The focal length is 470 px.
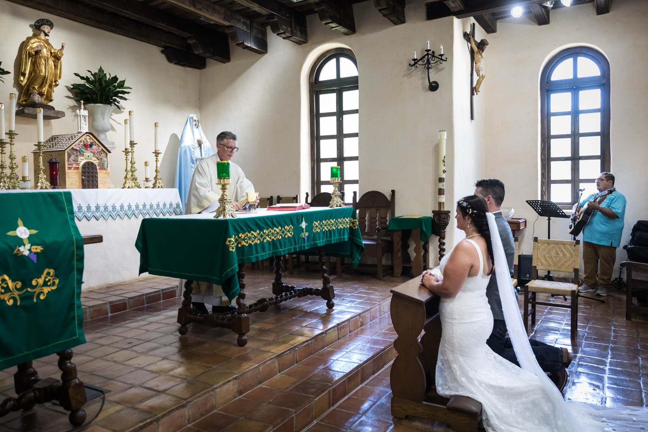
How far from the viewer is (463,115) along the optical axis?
6.81 m

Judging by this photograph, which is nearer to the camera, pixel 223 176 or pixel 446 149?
pixel 223 176

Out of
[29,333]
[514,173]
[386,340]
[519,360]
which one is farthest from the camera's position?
[514,173]

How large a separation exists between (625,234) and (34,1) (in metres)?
8.78

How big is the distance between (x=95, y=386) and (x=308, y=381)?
54.0 inches

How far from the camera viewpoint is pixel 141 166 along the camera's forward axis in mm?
7730

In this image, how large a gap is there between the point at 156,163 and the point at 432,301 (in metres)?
4.64

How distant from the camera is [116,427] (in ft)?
7.87

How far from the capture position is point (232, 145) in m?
4.63

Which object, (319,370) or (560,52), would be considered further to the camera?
(560,52)

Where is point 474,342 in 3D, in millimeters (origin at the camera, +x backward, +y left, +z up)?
(-2888, -933, -786)

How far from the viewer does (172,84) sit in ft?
26.6

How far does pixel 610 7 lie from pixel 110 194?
7470 mm

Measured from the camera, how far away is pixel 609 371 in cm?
374

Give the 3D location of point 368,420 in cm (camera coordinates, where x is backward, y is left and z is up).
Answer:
(-300, -29, -131)

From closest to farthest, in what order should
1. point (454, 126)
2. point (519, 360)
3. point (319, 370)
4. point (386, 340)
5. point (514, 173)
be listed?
point (519, 360) → point (319, 370) → point (386, 340) → point (454, 126) → point (514, 173)

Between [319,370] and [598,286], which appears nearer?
[319,370]

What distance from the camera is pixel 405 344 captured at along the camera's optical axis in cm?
299

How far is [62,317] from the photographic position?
93.9 inches

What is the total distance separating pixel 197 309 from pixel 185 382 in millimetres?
1501

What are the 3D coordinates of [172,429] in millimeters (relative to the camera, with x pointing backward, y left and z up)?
(-2609, 845, -1196)

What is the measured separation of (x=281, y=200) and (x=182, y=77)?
291 centimetres

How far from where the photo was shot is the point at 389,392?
3425 millimetres
